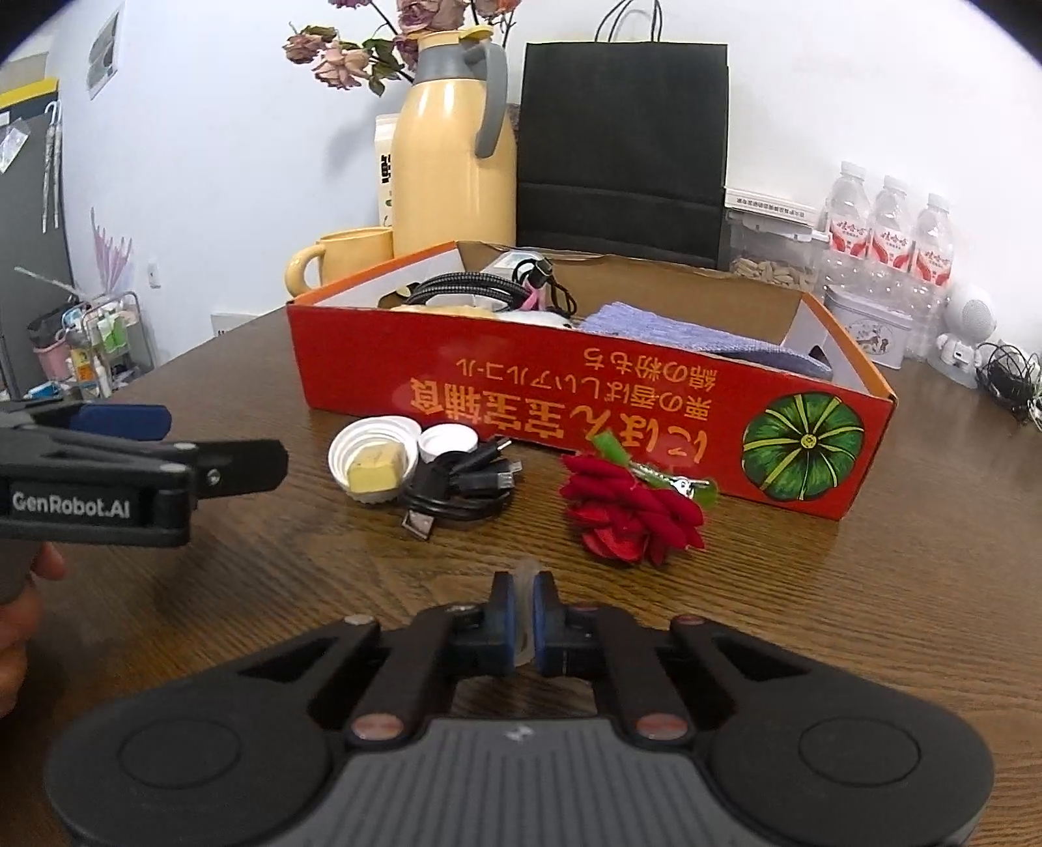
1. Looking through the camera, how would the yellow block at pixel column 374, row 466 have to move, left/right, up/down and forward/back, to end up at the open red cardboard box at pixel column 586, row 404? Measure in m.
0.091 right / 0.029 up / 0.029 forward
2. Along the horizontal axis of the image, is the yellow block at pixel column 374, row 466 left or right of the red fabric rose?
left
